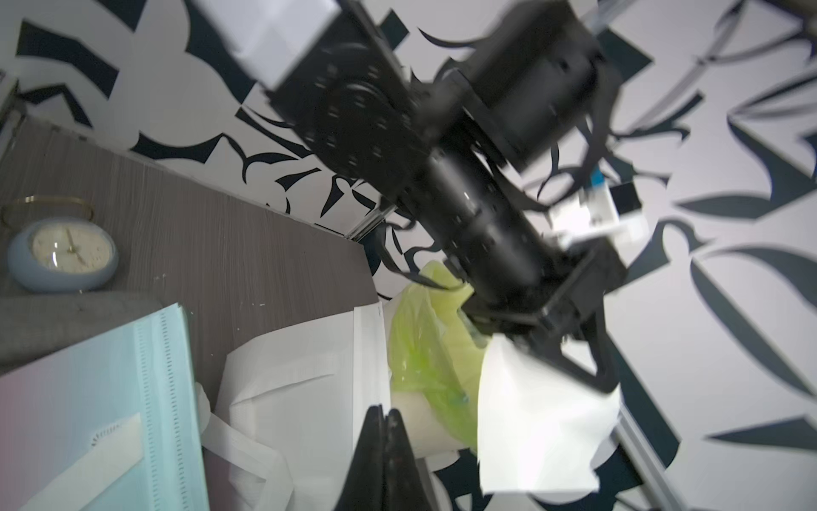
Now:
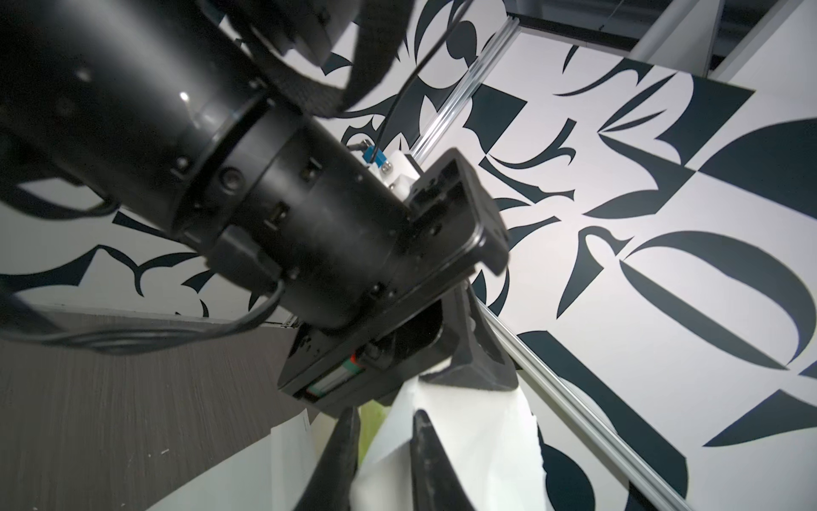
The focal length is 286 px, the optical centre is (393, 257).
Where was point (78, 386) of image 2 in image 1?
[209, 242]
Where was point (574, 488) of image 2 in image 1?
hidden
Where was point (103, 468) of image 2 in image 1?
[226, 303]
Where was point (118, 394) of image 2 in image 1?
[232, 255]
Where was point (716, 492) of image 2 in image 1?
[698, 473]
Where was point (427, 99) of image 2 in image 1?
hidden
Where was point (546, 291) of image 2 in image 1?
hidden
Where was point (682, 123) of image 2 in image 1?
out of view
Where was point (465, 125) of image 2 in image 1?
hidden
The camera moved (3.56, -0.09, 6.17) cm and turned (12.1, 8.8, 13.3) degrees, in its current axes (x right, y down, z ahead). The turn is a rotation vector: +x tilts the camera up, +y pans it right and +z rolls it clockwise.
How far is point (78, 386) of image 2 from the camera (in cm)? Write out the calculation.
Match in image 1: (209, 242)
Lens distortion: small, but non-square pixels can throw off triangulation
Estimated depth ≈ 39.2 cm
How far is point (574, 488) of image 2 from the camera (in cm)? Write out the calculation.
Match in image 1: hidden, so can't triangulate
Estimated depth ≈ 45.9 cm
